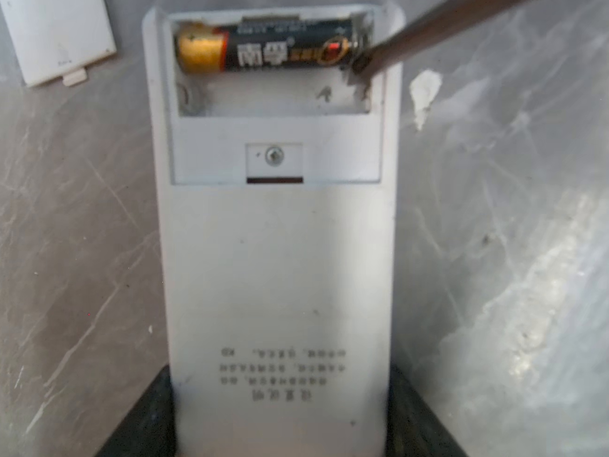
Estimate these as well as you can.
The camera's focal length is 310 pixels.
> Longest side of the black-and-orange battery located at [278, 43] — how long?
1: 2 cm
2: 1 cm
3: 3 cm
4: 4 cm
4
